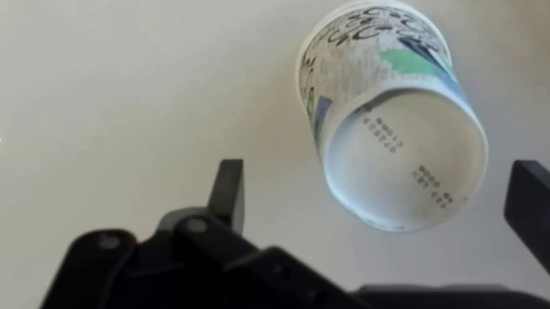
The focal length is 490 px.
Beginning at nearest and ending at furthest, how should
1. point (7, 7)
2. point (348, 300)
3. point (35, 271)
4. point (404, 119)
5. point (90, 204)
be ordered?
point (348, 300)
point (404, 119)
point (7, 7)
point (90, 204)
point (35, 271)

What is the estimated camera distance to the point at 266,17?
0.28 meters

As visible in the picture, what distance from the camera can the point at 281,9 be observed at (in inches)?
11.12

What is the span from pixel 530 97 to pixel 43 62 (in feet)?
0.99

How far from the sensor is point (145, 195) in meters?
0.34

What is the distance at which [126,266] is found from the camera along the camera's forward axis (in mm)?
102

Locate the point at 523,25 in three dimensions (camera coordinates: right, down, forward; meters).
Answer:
(0.144, -0.075, 0.278)

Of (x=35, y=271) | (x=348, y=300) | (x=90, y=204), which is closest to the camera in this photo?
(x=348, y=300)

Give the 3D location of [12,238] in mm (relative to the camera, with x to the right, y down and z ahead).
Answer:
(-189, 60, 359)

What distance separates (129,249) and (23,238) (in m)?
0.29

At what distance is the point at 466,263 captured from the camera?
0.35 meters

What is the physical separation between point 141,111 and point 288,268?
0.24 m

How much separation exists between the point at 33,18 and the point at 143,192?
13.0 cm

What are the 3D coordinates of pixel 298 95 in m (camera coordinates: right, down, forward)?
(0.015, -0.037, 0.303)

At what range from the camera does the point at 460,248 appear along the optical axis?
342 mm

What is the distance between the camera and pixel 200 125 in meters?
0.32

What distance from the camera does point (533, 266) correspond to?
0.34 m

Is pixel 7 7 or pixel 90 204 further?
pixel 90 204

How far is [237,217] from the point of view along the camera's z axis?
137mm

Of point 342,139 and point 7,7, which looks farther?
point 7,7

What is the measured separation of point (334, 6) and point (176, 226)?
0.665 ft

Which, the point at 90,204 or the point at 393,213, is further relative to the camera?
the point at 90,204

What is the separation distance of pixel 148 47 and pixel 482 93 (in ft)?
0.68
